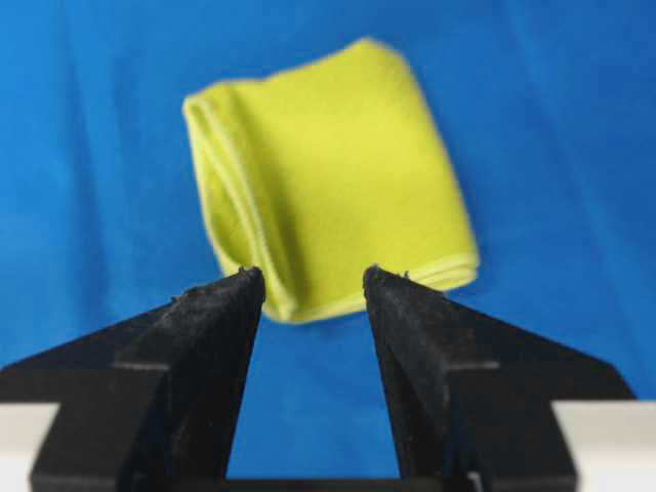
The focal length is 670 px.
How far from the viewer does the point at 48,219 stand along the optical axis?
37.6 cm

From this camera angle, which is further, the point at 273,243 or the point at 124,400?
the point at 273,243

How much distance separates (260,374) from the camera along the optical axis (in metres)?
0.343

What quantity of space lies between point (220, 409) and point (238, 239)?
0.793ft

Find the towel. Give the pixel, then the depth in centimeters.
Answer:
(338,174), 38.1 centimeters

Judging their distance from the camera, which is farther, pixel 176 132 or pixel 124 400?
pixel 176 132

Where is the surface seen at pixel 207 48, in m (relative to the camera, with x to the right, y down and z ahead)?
(-0.073, -0.129, 0.416)

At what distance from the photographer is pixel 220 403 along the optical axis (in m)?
0.124

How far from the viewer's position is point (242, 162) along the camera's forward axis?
1.222 ft

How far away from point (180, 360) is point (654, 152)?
1.260 ft

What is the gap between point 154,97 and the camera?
0.404 metres

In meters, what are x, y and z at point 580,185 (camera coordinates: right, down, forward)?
(0.150, -0.041, 0.389)

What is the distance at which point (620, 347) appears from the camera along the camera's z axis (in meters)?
0.353

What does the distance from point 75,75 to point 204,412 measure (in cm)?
35.3

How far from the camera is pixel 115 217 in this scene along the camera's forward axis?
37.8 centimetres

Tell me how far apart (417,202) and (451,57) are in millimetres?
110

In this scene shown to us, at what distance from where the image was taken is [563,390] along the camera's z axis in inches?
3.13
